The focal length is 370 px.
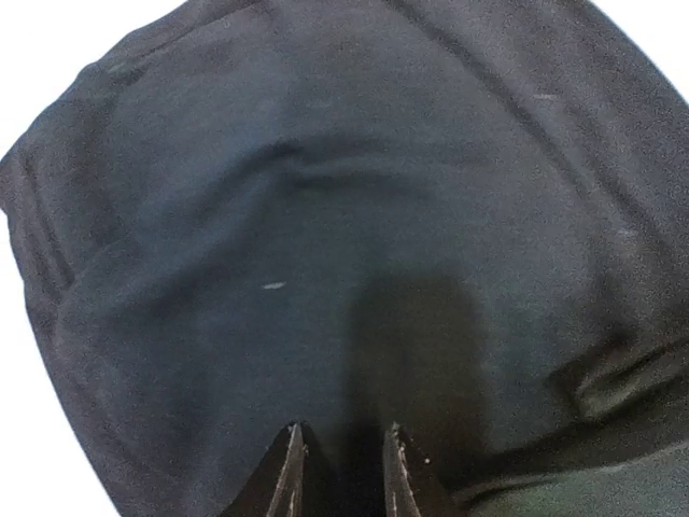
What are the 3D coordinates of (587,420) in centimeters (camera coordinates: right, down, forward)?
(7.5, 5.1, 8.6)

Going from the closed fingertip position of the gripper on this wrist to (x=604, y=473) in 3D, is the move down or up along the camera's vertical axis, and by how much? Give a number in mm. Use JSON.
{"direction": "down", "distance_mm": 19}

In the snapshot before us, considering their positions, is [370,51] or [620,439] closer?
[620,439]

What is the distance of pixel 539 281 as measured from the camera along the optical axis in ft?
0.347

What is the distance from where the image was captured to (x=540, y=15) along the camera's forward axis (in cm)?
12.0

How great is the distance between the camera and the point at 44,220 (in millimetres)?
147

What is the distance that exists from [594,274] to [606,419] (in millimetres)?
48

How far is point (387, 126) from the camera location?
0.410 ft

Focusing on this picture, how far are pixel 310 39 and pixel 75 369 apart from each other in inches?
7.03

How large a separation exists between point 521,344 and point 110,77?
241mm

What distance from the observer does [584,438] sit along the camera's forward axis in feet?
0.281

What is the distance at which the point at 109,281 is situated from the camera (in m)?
0.127

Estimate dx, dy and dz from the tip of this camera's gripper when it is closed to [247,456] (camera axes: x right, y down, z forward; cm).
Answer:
(-3.1, 1.3, 1.0)

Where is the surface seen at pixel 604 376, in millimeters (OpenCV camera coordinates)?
(80, 38, 88)

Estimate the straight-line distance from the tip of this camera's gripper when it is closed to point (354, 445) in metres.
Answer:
0.007

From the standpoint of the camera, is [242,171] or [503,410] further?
[242,171]

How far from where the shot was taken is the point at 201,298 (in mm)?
119

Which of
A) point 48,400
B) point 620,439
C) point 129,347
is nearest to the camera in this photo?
point 620,439

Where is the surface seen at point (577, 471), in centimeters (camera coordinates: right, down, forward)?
(7.4, 6.8, 8.4)

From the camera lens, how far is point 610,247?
0.102 metres

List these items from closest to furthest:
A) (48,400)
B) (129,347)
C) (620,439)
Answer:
(620,439) → (129,347) → (48,400)

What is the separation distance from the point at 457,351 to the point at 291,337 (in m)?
0.051

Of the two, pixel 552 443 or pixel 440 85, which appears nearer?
pixel 552 443

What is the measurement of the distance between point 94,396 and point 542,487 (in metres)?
0.172

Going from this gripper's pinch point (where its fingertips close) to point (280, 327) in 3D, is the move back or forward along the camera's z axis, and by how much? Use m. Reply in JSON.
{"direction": "forward", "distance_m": 0.020}

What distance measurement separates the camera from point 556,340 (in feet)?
0.328

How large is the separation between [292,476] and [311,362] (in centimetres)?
4.3
